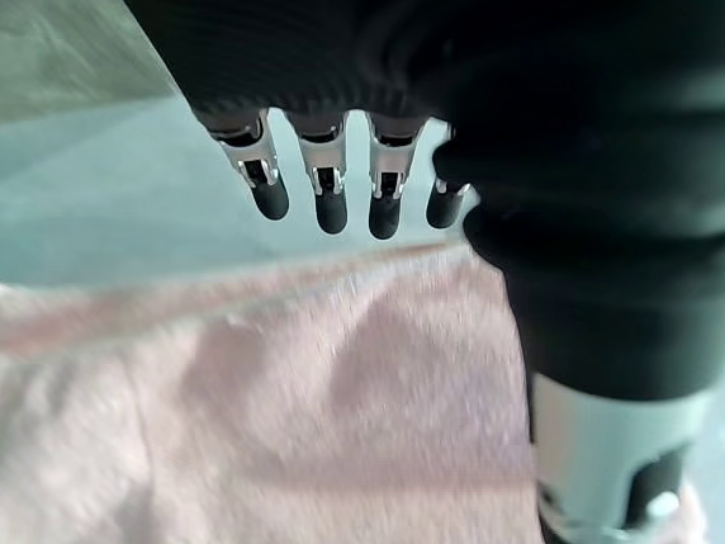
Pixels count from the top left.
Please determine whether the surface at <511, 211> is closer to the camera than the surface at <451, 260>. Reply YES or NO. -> YES.
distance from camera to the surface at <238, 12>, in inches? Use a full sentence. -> In this image, the depth of the surface at <238, 12> is roughly 2.6 inches.
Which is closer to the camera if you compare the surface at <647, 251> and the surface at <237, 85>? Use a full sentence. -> Of the two, the surface at <647, 251> and the surface at <237, 85>, the one nearest the camera is the surface at <647, 251>.
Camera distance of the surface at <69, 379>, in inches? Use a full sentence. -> The distance from the camera to the surface at <69, 379> is 10.0 inches.
